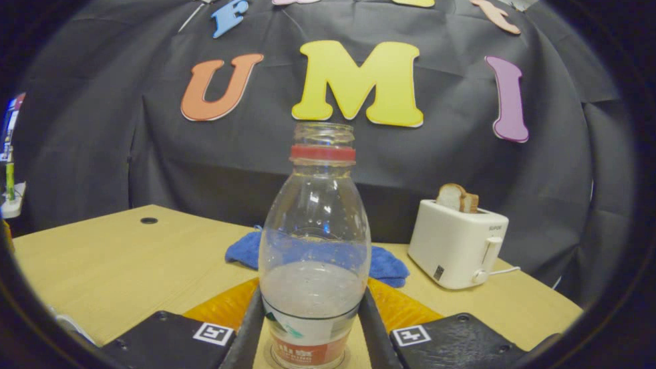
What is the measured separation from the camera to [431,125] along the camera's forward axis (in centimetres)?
48.8

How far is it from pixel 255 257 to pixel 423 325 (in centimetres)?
34.5

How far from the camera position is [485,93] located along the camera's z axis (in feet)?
1.406

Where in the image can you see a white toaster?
(460, 245)

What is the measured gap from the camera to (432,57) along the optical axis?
0.473 m

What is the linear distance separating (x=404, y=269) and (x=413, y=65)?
58.6 centimetres

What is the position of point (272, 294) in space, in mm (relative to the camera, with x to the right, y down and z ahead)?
(-28, 64, 94)

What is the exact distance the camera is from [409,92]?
495 mm

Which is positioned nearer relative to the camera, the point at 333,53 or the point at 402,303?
the point at 402,303

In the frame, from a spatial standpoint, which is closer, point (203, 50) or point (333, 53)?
point (333, 53)

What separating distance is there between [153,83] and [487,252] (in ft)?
4.499

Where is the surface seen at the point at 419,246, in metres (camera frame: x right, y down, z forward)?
(0.213, 0.160, 0.444)

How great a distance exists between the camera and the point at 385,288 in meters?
0.116

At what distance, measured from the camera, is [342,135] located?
99 millimetres

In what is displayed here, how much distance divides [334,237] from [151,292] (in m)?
0.330

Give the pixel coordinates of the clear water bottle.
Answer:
(313, 238)

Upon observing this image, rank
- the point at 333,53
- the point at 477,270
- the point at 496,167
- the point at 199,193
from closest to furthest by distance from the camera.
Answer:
the point at 477,270 → the point at 496,167 → the point at 333,53 → the point at 199,193

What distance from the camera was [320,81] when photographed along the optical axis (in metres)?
0.545

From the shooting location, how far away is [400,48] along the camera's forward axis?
1.620 feet
